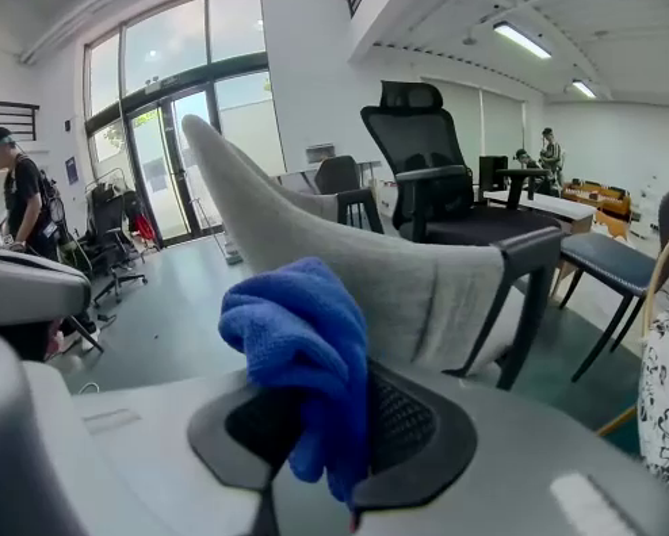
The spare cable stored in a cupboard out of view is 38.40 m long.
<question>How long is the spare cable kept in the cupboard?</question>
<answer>38.40 m</answer>
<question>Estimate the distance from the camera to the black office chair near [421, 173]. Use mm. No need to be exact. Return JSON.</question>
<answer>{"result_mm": 457}</answer>
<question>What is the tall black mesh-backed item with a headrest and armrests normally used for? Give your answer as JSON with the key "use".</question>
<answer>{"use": "sitting"}</answer>
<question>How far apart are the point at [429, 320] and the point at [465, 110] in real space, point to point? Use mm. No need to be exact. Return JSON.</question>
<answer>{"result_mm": 4577}</answer>
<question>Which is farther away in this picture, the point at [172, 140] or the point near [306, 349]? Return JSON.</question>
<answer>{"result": "point at [172, 140]"}</answer>
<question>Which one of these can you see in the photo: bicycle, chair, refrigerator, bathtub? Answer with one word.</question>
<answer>Chair</answer>
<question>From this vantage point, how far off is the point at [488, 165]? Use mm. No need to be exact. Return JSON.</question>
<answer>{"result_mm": 2852}</answer>
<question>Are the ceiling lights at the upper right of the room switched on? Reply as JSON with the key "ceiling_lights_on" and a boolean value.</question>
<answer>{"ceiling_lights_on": true}</answer>
